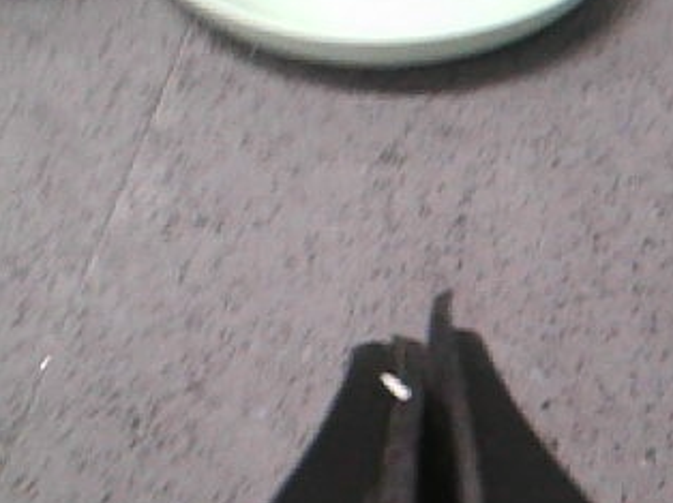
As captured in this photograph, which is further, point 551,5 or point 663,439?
point 551,5

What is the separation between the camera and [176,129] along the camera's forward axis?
14.11 inches

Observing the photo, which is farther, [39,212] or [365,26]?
[365,26]

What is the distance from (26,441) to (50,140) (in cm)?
11.6

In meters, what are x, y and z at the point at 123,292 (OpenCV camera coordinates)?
(-0.061, 0.011, 0.313)

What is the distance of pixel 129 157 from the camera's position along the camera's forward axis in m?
0.351

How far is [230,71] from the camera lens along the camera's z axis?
0.378 metres

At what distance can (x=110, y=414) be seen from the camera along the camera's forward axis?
286mm

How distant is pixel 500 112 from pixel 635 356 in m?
0.105

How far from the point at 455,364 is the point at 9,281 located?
0.781 ft

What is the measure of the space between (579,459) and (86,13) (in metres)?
0.252

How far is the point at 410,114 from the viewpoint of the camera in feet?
1.170

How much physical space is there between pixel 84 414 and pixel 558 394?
123 mm

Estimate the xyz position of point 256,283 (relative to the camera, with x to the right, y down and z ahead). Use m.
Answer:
(-0.023, 0.009, 0.312)

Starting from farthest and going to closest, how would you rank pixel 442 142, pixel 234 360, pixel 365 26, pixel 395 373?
pixel 365 26, pixel 442 142, pixel 234 360, pixel 395 373

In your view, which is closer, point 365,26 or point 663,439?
point 663,439

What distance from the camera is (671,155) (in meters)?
0.337

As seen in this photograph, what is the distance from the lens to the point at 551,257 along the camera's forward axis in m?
0.311

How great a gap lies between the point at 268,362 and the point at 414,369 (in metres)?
0.191

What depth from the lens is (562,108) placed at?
35.5cm

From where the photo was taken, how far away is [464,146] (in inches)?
13.58

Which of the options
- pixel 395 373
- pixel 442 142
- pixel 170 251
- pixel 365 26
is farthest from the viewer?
pixel 365 26

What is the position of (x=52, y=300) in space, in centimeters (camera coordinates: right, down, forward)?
(-8.1, 1.3, 31.3)
